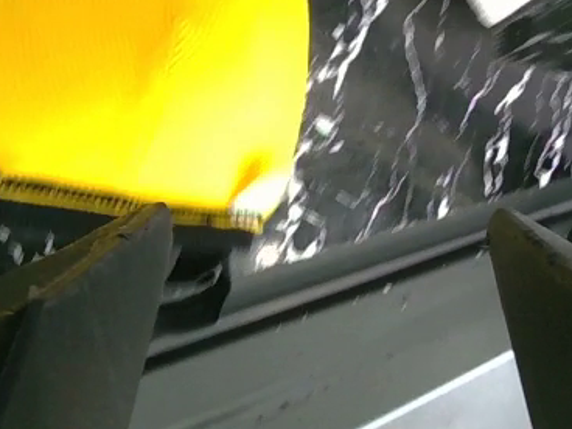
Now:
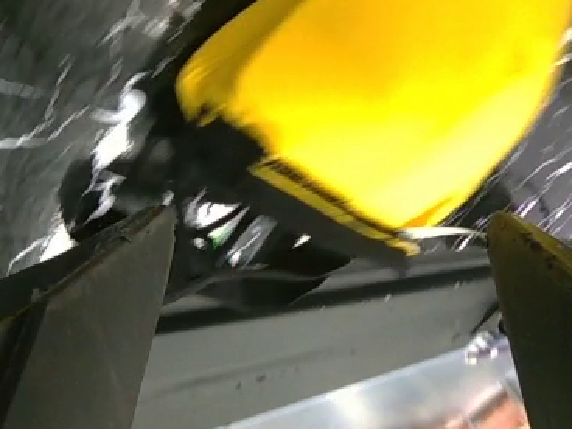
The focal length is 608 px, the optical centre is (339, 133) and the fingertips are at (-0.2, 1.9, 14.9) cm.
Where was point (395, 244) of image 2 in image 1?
[229, 225]
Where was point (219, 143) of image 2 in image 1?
out of view
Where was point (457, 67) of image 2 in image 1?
[130, 34]
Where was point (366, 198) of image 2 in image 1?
[136, 183]
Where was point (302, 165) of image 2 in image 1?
[42, 174]
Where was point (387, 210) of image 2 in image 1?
[185, 189]
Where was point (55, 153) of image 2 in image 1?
out of view
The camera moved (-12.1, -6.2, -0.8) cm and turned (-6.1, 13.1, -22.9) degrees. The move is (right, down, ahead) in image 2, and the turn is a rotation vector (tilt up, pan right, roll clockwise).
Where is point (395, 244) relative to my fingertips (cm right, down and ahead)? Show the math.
Same point in image 1: (229, 225)
Lens distortion: small
Without the rotation = (229, 225) rotated by (6.1, -13.1, 22.9) degrees = (65, 83)
Parallax in x = 65 − 395 = -330 px
Pixels from centre = 65 − 339 = -274 px
Depth = (focal length × move right − pixels from centre × move ahead) ÷ parallax = (608 × (-12.1) − (-274) × (-0.8)) ÷ (-330) = (-7356.8 − 219.2) ÷ (-330) = -7576 ÷ (-330) = 23.0 cm
Right of the camera = (x − centre x) × depth ÷ focal length = (395 − 339) × 23.0 ÷ 608 = 2.1 cm
Down from the camera = (y − centre y) × depth ÷ focal length = (244 − 133) × 23.0 ÷ 608 = 4.2 cm
Offset = (right, down, depth) − fingertips = (2.1, 4.2, 23.0) − (-0.2, 1.9, 14.9) = (2.3, 2.3, 8.1) cm
If I closed now, would that point be between the fingertips? no
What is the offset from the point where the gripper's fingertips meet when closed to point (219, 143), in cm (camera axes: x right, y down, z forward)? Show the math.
Same point in image 1: out of view, so can't triangulate
Depth by eye ≈ 16.9 cm
Right of the camera = (x − centre x) × depth ÷ focal length = (219 − 339) × 16.9 ÷ 608 = -3.3 cm
Down from the camera = (y − centre y) × depth ÷ focal length = (143 − 133) × 16.9 ÷ 608 = 0.3 cm
Offset = (right, down, depth) − fingertips = (-3.3, 0.3, 16.9) − (-0.2, 1.9, 14.9) = (-3.1, -1.6, 2.0) cm
If I closed now, would that point be between the fingertips? no
